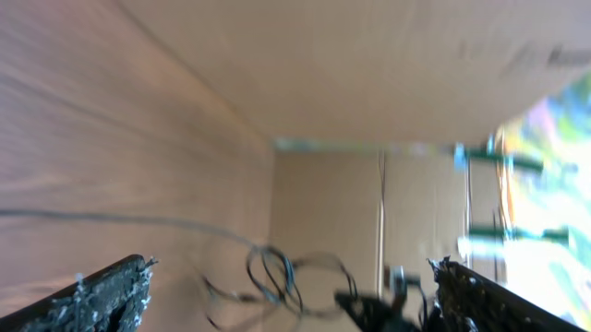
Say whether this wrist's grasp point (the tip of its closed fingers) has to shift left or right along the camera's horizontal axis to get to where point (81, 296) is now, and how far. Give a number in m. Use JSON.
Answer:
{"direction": "left", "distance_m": 0.047}

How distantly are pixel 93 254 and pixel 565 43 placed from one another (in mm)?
779

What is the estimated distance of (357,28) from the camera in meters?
0.467

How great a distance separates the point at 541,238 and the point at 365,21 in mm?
1035

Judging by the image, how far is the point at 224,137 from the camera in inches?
30.97

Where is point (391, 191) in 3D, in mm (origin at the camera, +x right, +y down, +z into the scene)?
(365, 95, 1148)

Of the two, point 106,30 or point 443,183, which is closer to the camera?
point 106,30

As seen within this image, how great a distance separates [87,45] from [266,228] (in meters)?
0.884

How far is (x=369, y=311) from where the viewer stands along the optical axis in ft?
1.696

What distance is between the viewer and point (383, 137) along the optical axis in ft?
3.516

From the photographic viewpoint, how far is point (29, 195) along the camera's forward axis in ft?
1.047

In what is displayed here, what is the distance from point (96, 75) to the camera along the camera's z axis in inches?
15.65

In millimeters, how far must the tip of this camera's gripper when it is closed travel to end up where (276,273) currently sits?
1163

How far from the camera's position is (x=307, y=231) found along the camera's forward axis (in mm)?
1186

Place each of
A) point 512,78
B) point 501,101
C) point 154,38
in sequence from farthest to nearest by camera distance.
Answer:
point 501,101 > point 512,78 > point 154,38

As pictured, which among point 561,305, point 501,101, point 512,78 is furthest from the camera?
point 561,305

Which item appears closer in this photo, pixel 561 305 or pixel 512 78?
pixel 512 78

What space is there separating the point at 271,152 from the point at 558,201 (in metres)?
1.038

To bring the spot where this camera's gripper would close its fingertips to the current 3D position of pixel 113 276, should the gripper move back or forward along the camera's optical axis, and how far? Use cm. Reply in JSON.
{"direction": "back", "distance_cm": 1.8}

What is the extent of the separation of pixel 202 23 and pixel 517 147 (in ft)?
3.769

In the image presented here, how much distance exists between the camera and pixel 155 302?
0.529 meters

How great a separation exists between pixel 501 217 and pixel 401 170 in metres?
0.378

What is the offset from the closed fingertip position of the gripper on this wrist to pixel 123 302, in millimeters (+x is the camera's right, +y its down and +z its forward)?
(-47, 4, -14)

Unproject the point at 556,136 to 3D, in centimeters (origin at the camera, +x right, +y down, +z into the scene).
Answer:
(93.8, -11.0, 107.1)

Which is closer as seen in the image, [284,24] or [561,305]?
[284,24]

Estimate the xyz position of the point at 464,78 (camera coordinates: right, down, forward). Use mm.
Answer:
(343, -180, 610)

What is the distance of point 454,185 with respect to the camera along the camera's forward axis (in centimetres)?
110.5
